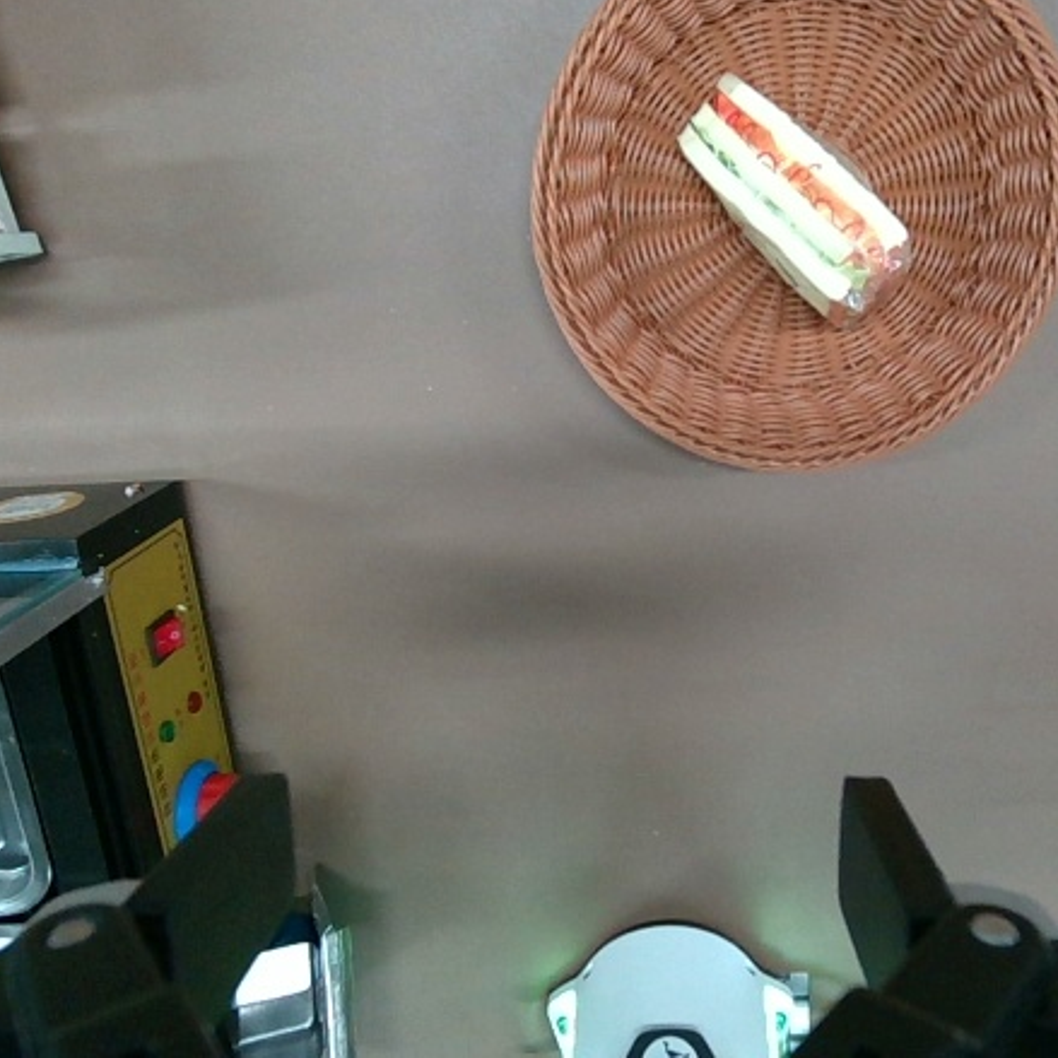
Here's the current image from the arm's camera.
1. Quick one: depth of the sandwich? Reply in plain English.
The camera is separated from the sandwich by 18.1 in.
2. Quick check: the sandwich wider than 1.6 in?
yes
